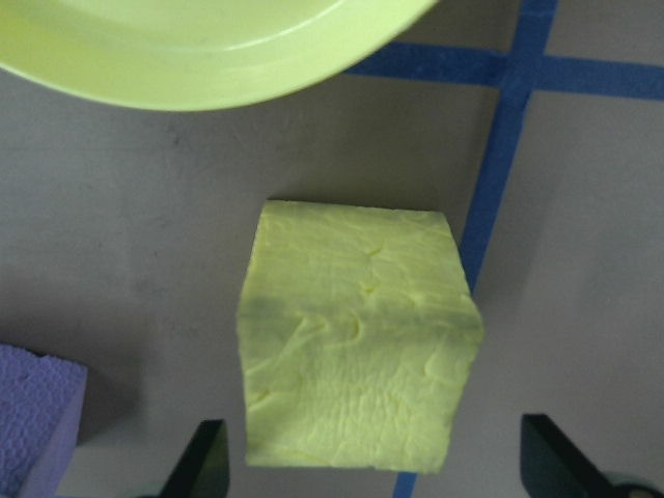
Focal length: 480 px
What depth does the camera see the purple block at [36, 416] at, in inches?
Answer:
about 7.1 in
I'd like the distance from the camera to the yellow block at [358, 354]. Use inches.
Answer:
about 4.8 in
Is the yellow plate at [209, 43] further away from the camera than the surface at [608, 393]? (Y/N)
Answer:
N
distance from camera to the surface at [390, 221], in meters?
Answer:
about 0.158 m
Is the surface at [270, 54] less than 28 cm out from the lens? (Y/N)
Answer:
Y
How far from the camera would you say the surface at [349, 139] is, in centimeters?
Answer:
about 15.3 cm
